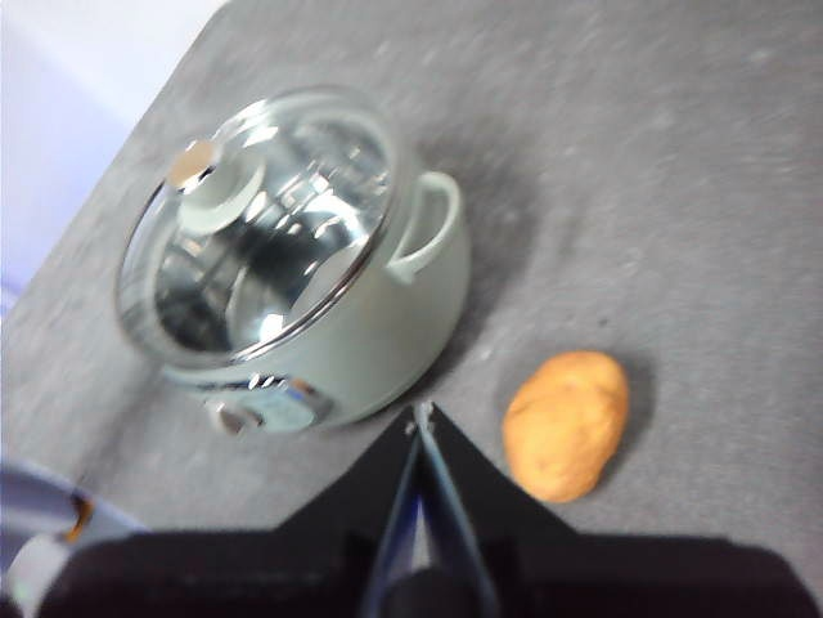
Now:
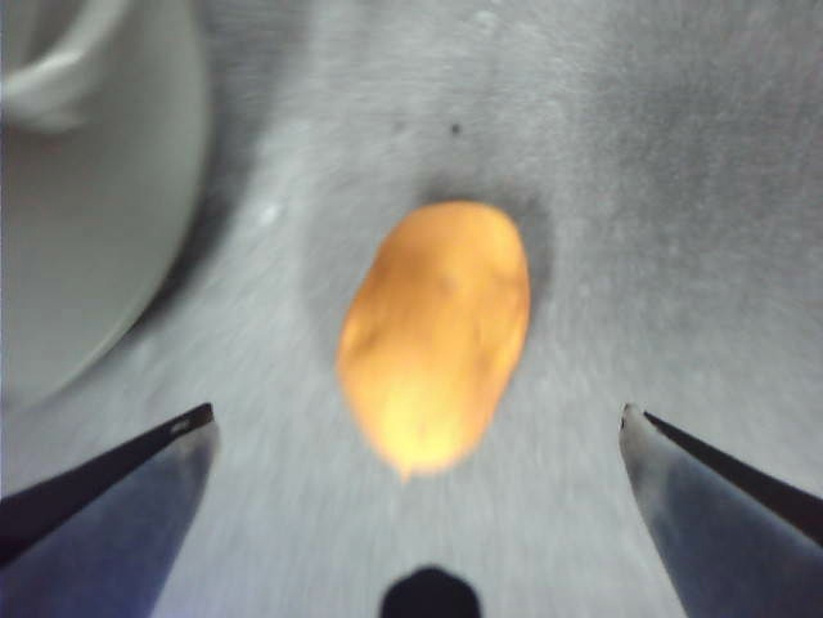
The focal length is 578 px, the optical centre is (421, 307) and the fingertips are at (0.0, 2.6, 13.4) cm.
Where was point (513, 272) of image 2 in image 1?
[612, 388]
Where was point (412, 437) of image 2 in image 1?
[536, 468]
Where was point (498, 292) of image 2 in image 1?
[598, 396]
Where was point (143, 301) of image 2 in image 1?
[404, 387]
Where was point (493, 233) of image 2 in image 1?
[602, 365]
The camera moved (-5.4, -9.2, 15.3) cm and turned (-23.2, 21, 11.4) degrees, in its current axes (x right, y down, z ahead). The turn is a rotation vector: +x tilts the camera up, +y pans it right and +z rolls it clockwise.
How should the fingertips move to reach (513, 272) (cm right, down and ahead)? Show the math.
Same point in image 1: (612, 388)
Lens distortion: small
With the camera's turn undone = (612, 388) rotated by (23.2, -21, -11.4) degrees = (383, 132)
Disparity in y = 132 - 272 = -140 px
Pixels from centre = 132 - 307 = -175 px
Depth = (focal length × move down - pixels from centre × move ahead) / disparity = (578 × (-9.2) - (-175) × 15.3) / (-140) = (-5317.6 - (-2677.5)) / (-140) = -2640.1 / (-140) = 18.9 cm
Right of the camera = (x - centre x) × depth / focal length = (513 - 421) × 18.9 / 578 = 3.0 cm
Down from the camera = (y - centre y) × depth / focal length = (272 - 307) × 18.9 / 578 = -1.1 cm
Offset = (right, down, depth) - fingertips = (3.0, -1.1, 18.9) - (0.0, 2.6, 13.4) = (3.0, -3.7, 5.5) cm
Would closing now pinch that exact spot? no
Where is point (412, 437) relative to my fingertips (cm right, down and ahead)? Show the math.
Same point in image 1: (536, 468)
Lens distortion: small
With the camera's turn undone = (536, 468) rotated by (23.2, -21, -11.4) degrees = (325, 224)
Disparity in y = 224 - 437 = -213 px
Pixels from centre = 224 - 307 = -83 px
Depth = (focal length × move down - pixels from centre × move ahead) / disparity = (578 × (-9.2) - (-83) × 15.3) / (-213) = (-5317.6 - (-1269.9)) / (-213) = -4047.7 / (-213) = 19.0 cm
Right of the camera = (x - centre x) × depth / focal length = (412 - 421) × 19.0 / 578 = -0.3 cm
Down from the camera = (y - centre y) × depth / focal length = (437 - 307) × 19.0 / 578 = 4.3 cm
Offset = (right, down, depth) - fingertips = (-0.3, 4.3, 19.0) - (0.0, 2.6, 13.4) = (-0.3, 1.7, 5.6) cm
Would closing now pinch that exact spot? no
